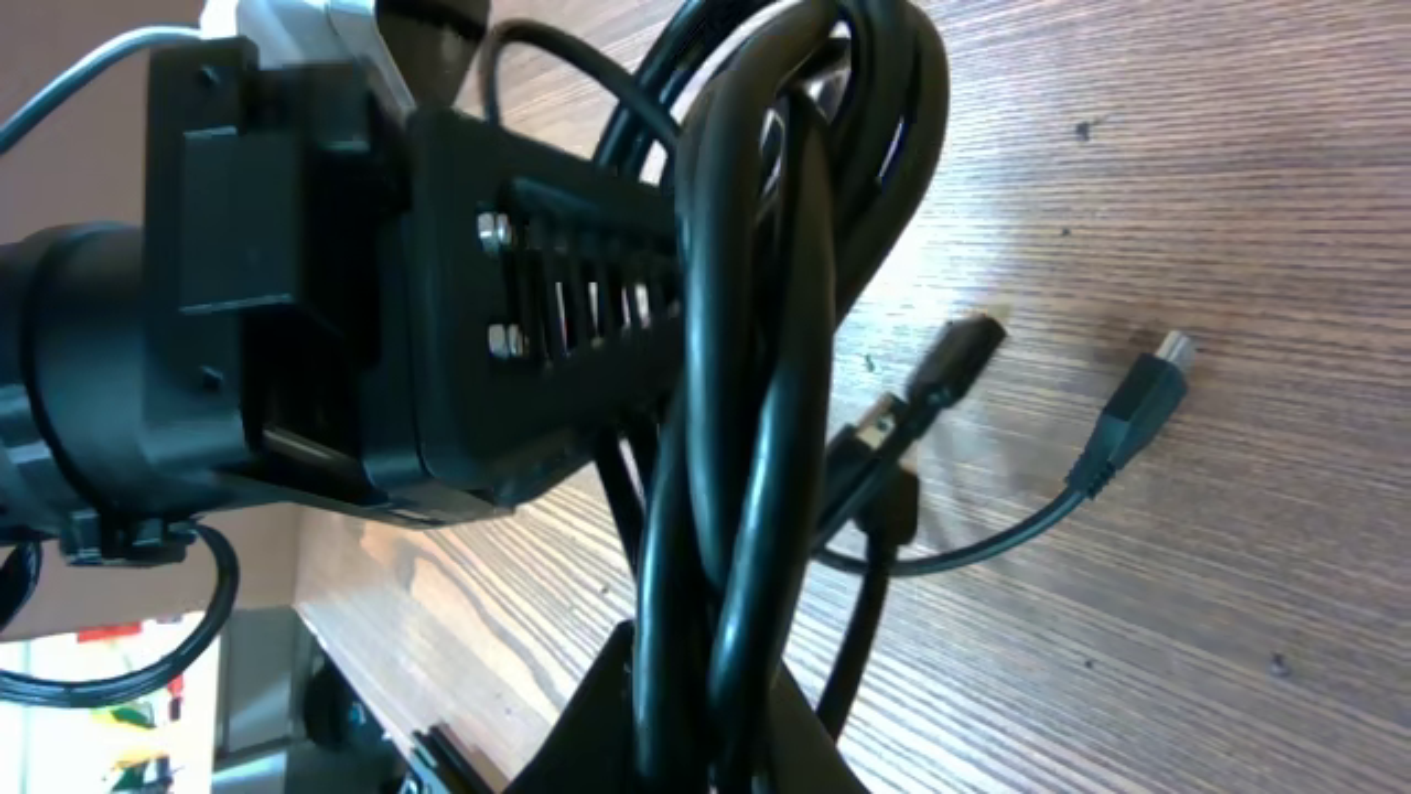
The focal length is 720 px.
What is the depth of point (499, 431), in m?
0.116
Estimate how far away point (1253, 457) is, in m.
0.193
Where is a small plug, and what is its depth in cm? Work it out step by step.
Pixel: (1149, 395)
Edge pixels: (1085, 491), (1188, 336)
Span in pixels = √((1188 - 1085)² + (491 - 336)²) = 186 px
True span ≈ 5.3 cm
Depth = focal length · true span / span in pixels = 720 · 5.3 / 186 = 20.5 cm
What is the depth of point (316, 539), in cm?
79.2
